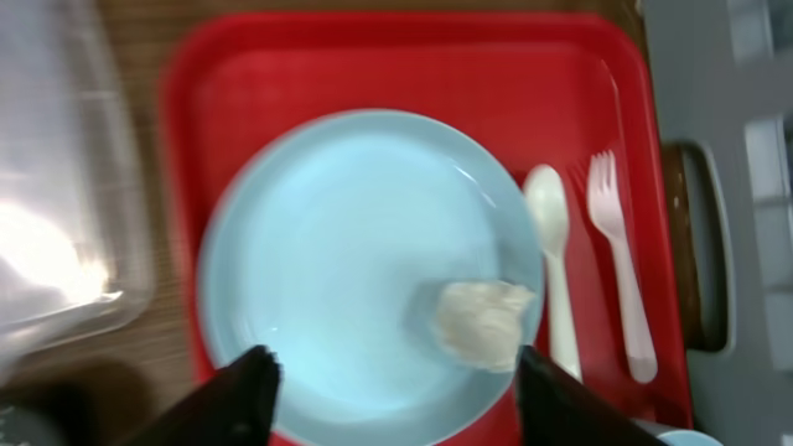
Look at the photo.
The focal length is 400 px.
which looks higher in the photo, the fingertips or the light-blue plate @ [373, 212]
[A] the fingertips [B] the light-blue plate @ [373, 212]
B

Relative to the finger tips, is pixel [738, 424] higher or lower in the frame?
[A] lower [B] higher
A

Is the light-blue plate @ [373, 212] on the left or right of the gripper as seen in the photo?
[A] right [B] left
B

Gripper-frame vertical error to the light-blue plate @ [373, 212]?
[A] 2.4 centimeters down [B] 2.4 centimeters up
A

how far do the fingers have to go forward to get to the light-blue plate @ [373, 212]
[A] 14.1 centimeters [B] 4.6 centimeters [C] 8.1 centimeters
A

